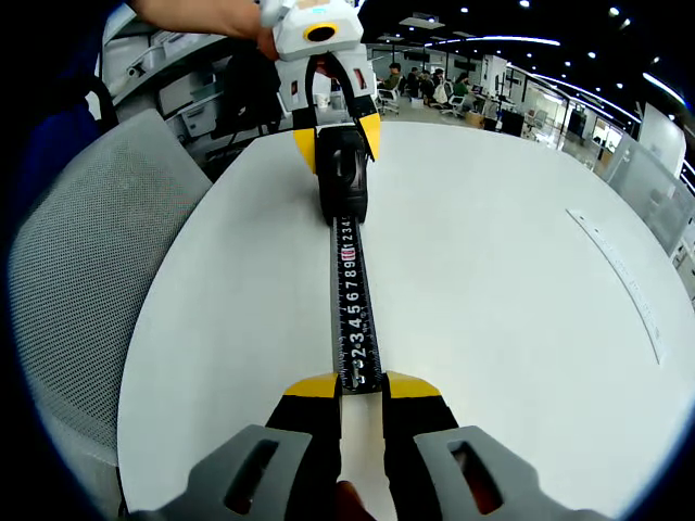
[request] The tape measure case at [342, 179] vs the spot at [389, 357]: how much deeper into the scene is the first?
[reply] Looks like 5.3 centimeters.
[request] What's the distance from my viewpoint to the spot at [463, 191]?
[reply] 26.9 centimeters.
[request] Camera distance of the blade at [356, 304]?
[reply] Looks like 14.2 centimeters.
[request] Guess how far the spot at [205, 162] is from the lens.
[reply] 126.6 centimeters, roughly.
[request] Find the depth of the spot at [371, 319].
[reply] Roughly 13.5 centimeters.
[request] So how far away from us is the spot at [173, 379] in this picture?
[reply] Roughly 11.8 centimeters from the viewpoint.
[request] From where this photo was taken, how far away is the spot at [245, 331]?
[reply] The camera is 14.9 centimeters from the spot at [245, 331].
